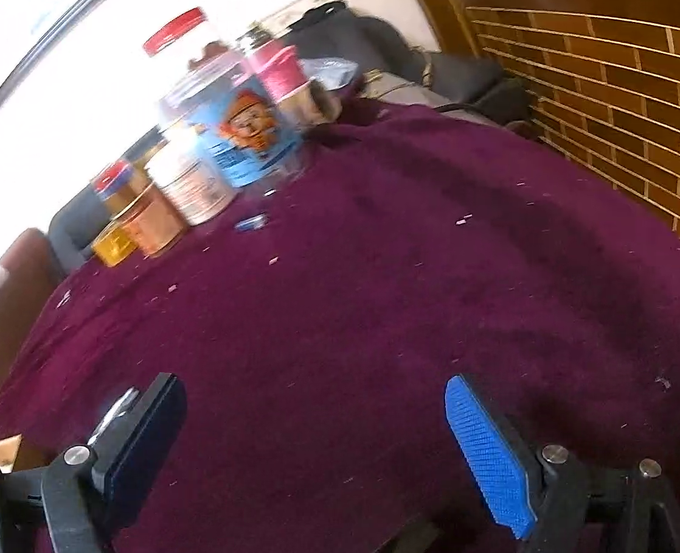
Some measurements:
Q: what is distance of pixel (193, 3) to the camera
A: Maybe 117.4 cm.
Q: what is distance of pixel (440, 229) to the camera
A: Maybe 23.5 cm.
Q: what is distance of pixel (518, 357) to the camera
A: Maybe 15.2 cm.
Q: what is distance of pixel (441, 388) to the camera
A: Maybe 16.1 cm.
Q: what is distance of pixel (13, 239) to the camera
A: Maybe 149.3 cm.
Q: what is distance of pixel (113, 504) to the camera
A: Maybe 5.7 cm.
